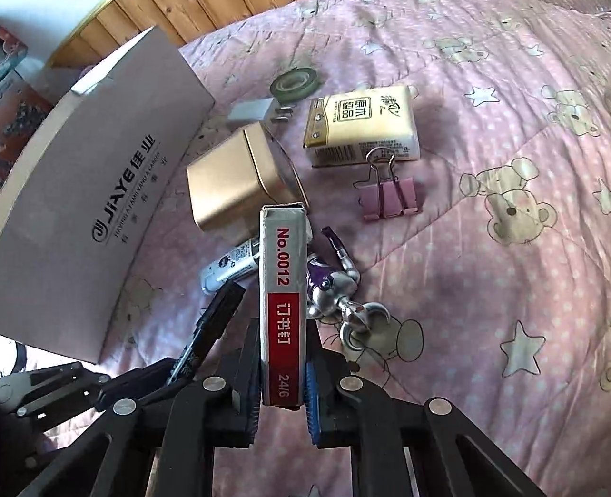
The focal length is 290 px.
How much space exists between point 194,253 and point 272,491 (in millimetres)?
168

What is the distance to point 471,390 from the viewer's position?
0.110 meters

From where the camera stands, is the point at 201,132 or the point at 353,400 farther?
the point at 201,132

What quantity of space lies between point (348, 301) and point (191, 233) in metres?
0.136

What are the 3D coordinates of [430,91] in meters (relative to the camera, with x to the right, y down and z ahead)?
(0.104, -0.127, 0.199)

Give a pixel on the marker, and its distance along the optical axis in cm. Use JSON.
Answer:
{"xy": [210, 329], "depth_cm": 15.3}

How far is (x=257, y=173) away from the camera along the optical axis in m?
0.138

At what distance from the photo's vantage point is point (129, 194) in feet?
0.703

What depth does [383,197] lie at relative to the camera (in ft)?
0.530

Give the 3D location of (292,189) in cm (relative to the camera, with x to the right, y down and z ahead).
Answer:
(-0.6, -3.1, 15.1)

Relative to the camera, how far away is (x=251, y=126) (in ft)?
0.484

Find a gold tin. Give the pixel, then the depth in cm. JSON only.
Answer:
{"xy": [233, 186], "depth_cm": 14.2}

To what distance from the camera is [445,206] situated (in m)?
0.155

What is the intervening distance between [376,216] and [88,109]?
22.5 centimetres

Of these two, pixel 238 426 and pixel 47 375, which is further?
pixel 47 375

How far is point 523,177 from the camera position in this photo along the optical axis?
0.468 feet

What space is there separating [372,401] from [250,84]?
325 millimetres

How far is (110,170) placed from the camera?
192 mm

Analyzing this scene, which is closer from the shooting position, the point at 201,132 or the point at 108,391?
the point at 108,391

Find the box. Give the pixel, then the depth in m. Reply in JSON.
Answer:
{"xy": [91, 186], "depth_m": 0.177}
